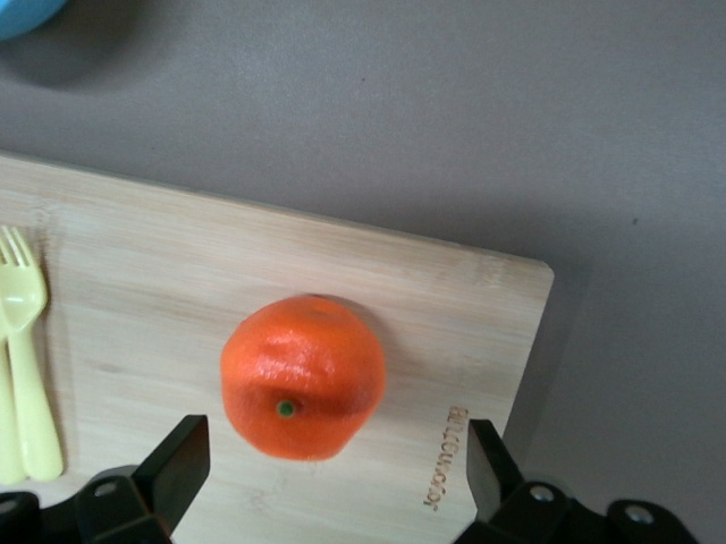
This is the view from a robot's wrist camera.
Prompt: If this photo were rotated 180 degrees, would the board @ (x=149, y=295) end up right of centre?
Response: yes

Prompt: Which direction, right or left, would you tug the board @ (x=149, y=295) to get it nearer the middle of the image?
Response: right

